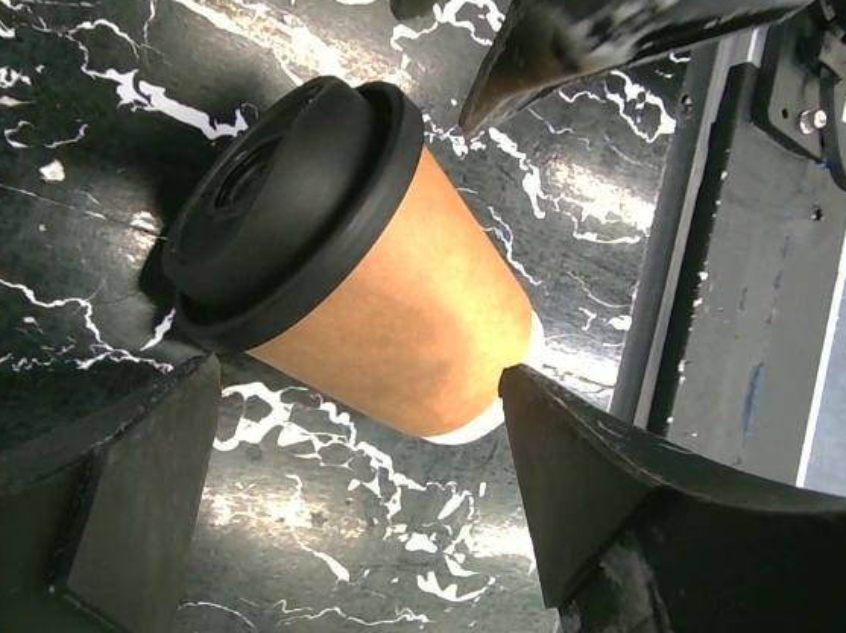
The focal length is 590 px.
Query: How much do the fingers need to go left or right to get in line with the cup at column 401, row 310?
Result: right: 9 mm
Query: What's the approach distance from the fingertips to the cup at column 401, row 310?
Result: 13 mm
